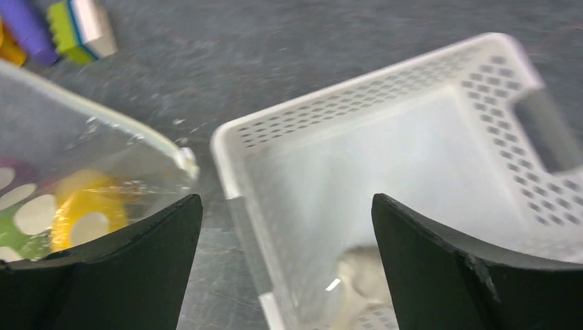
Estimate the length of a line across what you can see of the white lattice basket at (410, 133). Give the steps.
Actual size ≈ 29.4 cm
Opposite edges: (242, 244), (569, 135)
Size in the image = √((569 − 242)² + (244 − 135)²) = 345 px
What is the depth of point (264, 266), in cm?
23.8
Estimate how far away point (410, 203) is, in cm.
32.3
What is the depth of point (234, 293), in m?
0.31
